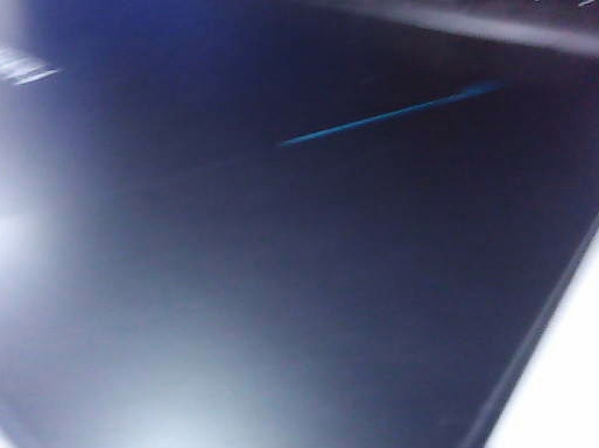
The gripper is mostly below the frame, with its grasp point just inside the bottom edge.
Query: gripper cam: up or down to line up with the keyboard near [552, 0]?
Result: up
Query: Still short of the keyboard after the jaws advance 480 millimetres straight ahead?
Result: nope
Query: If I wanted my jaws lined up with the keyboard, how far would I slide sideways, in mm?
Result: 150 millimetres right
